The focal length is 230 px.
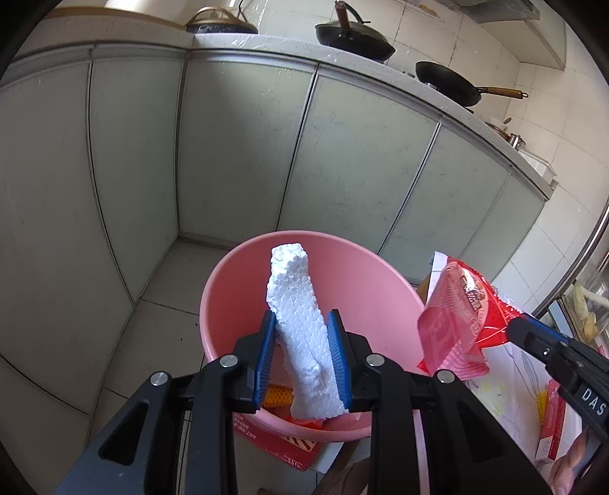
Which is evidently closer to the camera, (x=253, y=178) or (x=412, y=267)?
(x=253, y=178)

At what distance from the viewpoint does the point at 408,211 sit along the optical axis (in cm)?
75.0

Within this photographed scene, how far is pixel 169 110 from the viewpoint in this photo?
483 millimetres

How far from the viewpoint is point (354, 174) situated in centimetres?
67.6

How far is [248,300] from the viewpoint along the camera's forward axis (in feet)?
0.880

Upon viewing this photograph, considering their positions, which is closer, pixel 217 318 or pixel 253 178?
pixel 217 318

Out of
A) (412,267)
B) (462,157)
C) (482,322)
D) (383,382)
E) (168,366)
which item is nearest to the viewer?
(383,382)

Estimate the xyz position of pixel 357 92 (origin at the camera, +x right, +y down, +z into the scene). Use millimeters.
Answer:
(150, -453, 510)

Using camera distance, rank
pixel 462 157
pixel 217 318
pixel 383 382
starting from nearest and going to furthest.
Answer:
1. pixel 383 382
2. pixel 217 318
3. pixel 462 157

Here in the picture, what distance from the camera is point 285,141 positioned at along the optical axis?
0.614m

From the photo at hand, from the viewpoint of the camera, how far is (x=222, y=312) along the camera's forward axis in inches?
7.79

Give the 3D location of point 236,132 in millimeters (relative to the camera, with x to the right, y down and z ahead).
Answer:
(-192, -368, 593)

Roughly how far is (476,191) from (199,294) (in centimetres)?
105.5

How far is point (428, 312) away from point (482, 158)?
809 mm

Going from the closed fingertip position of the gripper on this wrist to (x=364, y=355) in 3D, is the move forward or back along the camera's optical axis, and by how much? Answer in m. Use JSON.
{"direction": "back", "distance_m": 0.046}

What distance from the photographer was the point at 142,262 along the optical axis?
588 mm

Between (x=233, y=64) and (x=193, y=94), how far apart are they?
0.482 ft

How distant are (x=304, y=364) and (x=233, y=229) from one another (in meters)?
0.774

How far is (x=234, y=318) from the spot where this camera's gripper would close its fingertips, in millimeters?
128

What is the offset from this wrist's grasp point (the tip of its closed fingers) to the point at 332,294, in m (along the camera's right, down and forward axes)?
(0.041, 0.014, 0.187)

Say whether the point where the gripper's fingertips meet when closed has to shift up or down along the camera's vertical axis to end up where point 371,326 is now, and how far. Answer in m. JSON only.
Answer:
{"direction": "down", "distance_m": 0.055}

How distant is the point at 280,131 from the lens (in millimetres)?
597

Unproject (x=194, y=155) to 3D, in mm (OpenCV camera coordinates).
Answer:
(-343, -326, 634)

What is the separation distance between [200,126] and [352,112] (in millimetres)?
444

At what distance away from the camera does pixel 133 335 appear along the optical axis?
0.535 m

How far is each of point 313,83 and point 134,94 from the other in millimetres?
448

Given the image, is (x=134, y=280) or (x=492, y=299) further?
(x=134, y=280)
